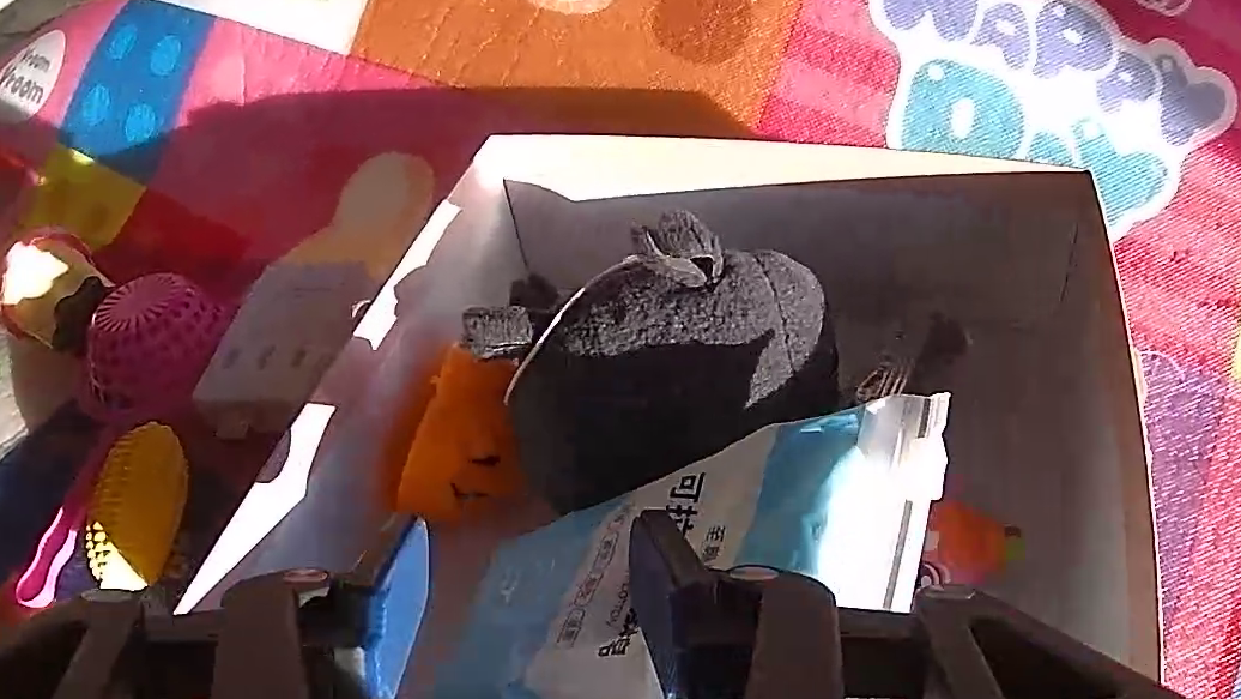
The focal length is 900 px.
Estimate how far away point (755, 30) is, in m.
0.317
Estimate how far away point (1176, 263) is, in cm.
25.1
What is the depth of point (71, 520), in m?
0.283
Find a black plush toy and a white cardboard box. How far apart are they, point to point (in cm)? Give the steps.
Black plush toy: at (695, 344), depth ≈ 20.8 cm
White cardboard box: at (994, 242), depth ≈ 23.9 cm
Gap in the image plane ≈ 10.3 cm
Depth gap = 23.9 − 20.8 = 3.1 cm
Total distance = √(gap in the image plane² + depth gap²) = √(10.3² + 3.1²) = 10.8 cm
